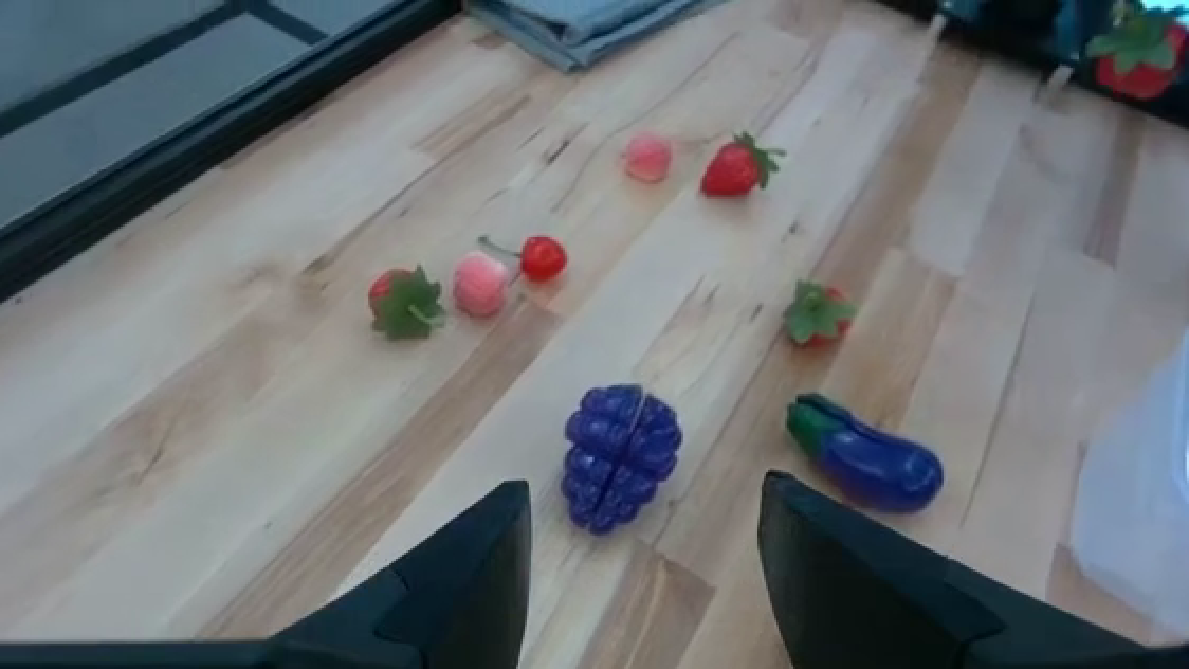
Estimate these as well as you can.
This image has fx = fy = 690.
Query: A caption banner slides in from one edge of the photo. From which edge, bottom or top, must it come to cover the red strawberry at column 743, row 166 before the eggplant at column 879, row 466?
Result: Top
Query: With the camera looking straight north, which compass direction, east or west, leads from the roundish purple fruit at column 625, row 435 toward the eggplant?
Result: East
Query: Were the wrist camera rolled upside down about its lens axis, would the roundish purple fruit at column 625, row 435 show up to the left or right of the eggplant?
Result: Right
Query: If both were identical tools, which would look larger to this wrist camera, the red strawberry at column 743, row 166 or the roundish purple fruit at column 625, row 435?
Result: The roundish purple fruit
